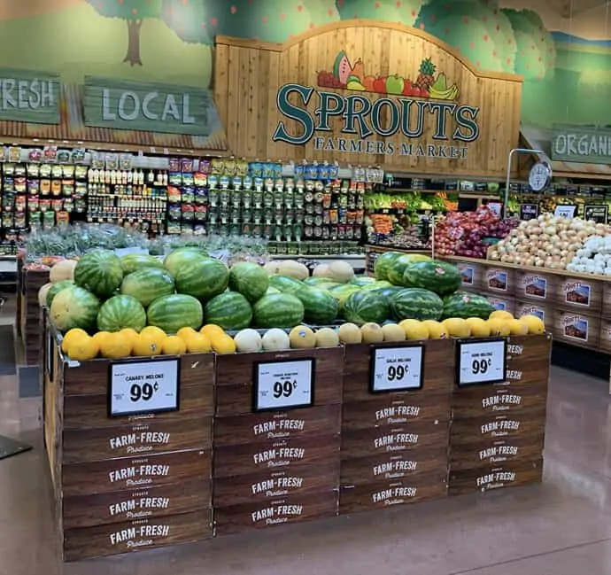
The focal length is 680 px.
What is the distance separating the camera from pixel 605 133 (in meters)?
14.3

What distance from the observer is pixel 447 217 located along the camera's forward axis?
31.8ft

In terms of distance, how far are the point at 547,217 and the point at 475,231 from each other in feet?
2.71

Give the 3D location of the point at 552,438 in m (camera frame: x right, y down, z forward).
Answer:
(1.57, 0.96, 4.35)

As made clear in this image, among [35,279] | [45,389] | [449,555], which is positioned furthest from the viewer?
[35,279]

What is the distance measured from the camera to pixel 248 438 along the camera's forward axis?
9.37 ft

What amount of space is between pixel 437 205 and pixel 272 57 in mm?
3907

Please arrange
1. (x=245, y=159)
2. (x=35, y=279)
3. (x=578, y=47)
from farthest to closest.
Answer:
(x=578, y=47), (x=245, y=159), (x=35, y=279)

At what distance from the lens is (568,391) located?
5.62 m

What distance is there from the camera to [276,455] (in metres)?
2.91

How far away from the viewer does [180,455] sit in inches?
108

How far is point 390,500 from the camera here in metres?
3.16

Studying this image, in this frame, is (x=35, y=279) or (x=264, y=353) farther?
(x=35, y=279)

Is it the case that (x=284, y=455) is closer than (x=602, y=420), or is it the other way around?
(x=284, y=455)

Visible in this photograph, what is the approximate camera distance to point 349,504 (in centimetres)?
308

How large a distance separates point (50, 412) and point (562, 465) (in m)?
2.78

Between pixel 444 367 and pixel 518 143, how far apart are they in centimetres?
1136

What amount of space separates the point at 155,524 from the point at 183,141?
890 cm

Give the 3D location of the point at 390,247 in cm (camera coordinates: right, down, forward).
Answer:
(116, -54, 927)

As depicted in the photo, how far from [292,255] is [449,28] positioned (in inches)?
234

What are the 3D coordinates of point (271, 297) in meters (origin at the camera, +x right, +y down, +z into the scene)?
(-0.16, 0.05, 3.18)

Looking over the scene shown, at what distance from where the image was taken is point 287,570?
8.46ft

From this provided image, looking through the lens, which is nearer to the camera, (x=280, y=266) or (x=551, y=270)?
(x=280, y=266)
